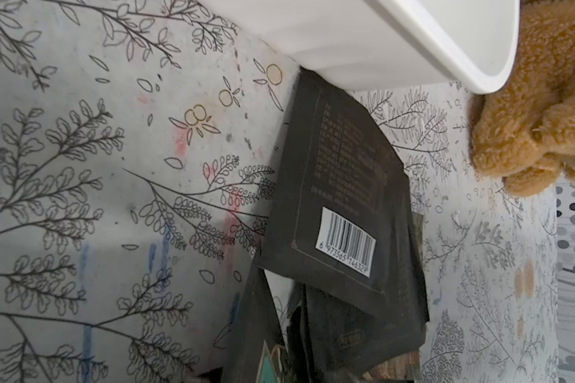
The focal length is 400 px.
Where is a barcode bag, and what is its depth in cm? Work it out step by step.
Location: (336, 232)
Edge pixels: (330, 295), (368, 112)
Apparent span = √((368 − 330)² + (295 − 112)²) = 187 px
True span ≈ 8.3 cm
Distance from the camera = focal length × true span / apparent span = 400 × 8.3 / 187 = 17.8 cm
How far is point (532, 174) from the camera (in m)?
0.350
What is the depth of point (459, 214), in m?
0.294
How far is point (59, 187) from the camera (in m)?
0.102
